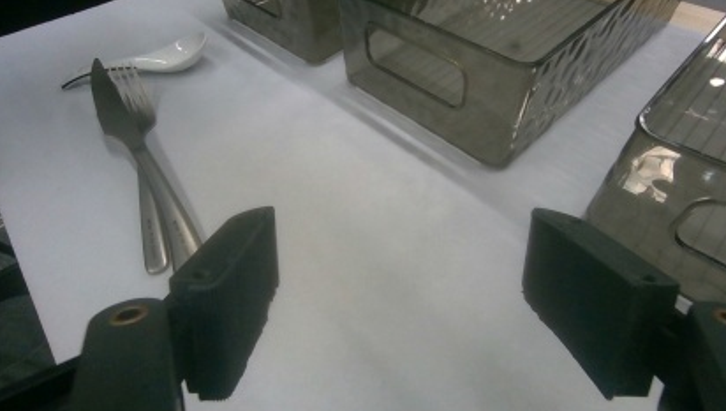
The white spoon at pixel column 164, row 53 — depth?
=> 343 millimeters
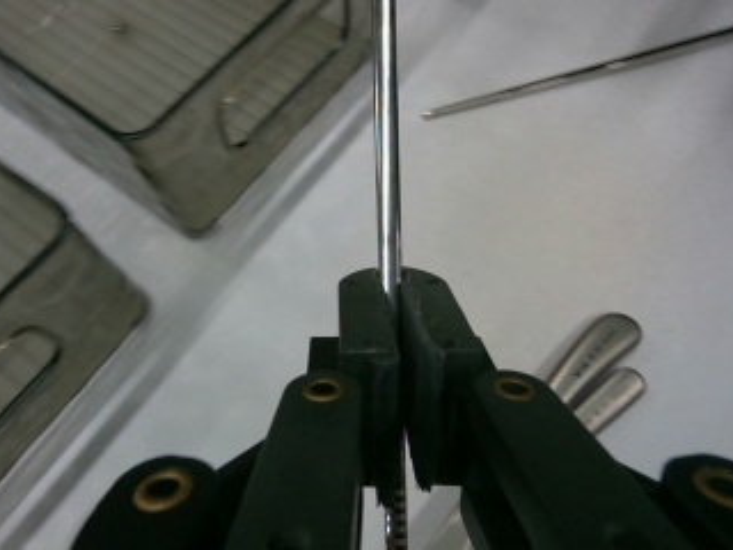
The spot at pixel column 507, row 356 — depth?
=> 212 millimeters
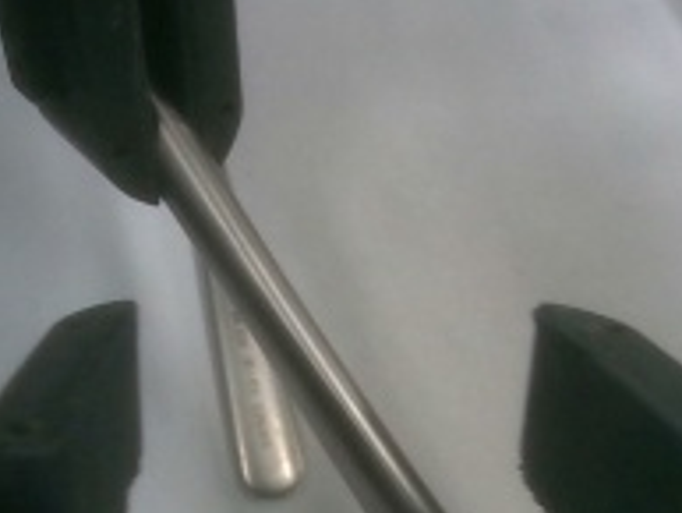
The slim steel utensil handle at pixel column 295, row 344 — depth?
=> 107 millimeters
